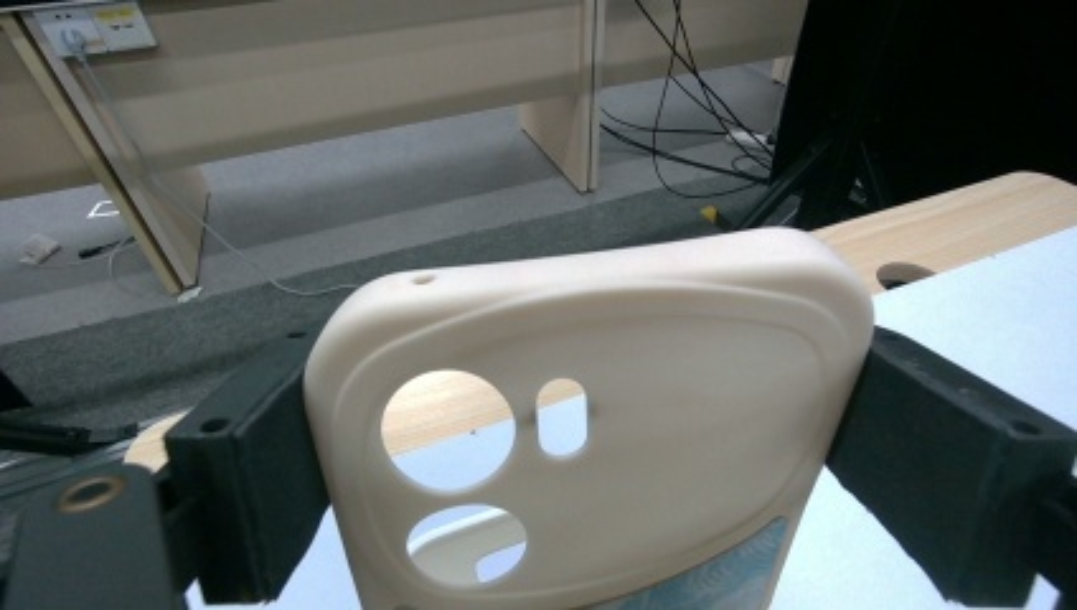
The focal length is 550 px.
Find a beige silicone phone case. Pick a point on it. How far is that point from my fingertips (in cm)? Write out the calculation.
Where the fingertips would meet: pixel (583, 342), depth ~ 11.4 cm
Beige silicone phone case: pixel (704, 331), depth ~ 7.5 cm
Forward = object depth - fingertip depth = 7.5 - 11.4 = -3.9 cm
Right of the fingertips ~ 1.3 cm
Down from the fingertips ~ -0.4 cm
Straight-line distance = sqrt(forward**2 + right**2 + down**2) = sqrt((-3.9)**2 + 1.3**2 + (-0.4)**2) = 4.1 cm
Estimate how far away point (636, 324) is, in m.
0.073
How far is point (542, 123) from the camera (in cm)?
191.6
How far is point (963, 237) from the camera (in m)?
0.459
